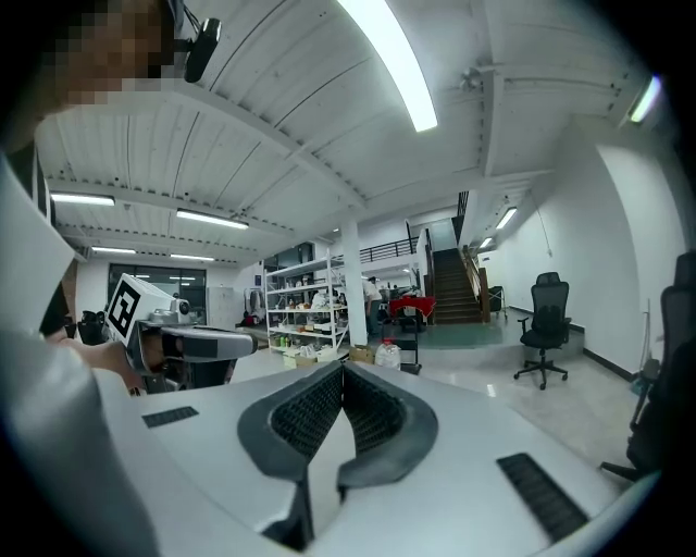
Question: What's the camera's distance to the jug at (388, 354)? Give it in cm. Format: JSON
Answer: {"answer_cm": 161.4}

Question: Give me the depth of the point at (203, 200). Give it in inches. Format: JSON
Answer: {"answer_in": 79.8}

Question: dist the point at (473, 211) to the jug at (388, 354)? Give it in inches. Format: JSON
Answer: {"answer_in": 138.2}

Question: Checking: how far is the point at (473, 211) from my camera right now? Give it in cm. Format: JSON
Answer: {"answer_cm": 286.4}

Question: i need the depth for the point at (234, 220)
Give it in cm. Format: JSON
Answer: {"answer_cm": 228.7}

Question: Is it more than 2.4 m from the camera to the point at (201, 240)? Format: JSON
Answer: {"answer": true}

